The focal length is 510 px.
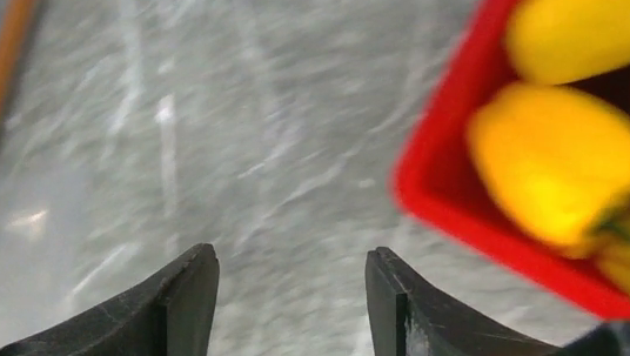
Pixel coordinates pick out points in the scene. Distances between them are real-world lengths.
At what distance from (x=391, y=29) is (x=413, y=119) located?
6.4 centimetres

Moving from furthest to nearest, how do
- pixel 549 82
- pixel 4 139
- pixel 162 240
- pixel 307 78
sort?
pixel 4 139
pixel 162 240
pixel 307 78
pixel 549 82

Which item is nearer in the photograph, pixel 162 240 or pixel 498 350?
pixel 498 350

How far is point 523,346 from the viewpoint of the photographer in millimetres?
76

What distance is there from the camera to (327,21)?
0.367m

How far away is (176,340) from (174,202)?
0.312 m

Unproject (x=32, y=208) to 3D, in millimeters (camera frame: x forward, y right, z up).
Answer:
(461, -260, -28)

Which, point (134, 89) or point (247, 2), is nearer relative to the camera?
point (247, 2)

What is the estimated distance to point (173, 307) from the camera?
10.0cm

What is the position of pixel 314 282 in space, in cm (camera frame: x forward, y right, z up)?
(35.5, -0.1, -7.3)

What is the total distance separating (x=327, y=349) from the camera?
347 millimetres

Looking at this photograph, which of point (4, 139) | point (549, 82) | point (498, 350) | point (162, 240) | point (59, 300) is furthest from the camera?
point (4, 139)

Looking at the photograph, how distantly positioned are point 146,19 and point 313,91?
169 millimetres

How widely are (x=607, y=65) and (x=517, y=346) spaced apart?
0.700ft

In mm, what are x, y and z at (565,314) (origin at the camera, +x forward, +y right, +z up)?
(295, 147, -80)

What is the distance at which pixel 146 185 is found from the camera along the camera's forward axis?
41.5 cm

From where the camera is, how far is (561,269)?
0.749ft

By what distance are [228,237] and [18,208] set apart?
0.229 m

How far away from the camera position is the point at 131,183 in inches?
16.58

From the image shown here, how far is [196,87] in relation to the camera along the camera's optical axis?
0.404 m

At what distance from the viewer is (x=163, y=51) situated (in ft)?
1.375

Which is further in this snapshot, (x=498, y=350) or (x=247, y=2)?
(x=247, y=2)

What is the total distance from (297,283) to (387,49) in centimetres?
17.3
